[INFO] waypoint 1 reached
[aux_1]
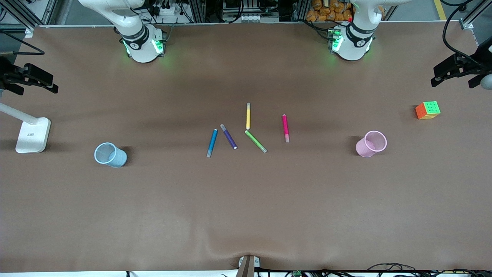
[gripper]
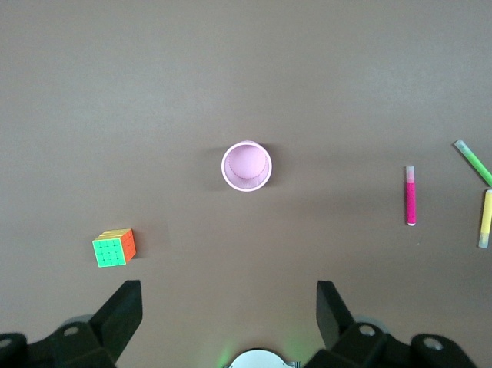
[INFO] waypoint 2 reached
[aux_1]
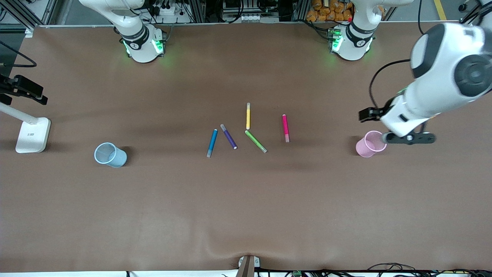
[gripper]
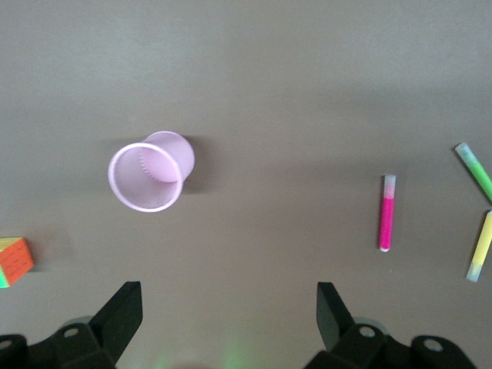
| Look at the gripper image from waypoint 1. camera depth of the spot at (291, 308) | 701 mm |
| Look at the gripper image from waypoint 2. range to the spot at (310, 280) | 531 mm |
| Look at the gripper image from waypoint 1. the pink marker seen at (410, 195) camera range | 635 mm |
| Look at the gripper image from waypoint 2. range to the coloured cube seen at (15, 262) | 495 mm |
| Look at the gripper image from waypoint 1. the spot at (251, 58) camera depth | 589 mm |
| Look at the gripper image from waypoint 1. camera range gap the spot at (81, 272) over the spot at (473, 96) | 95 mm |
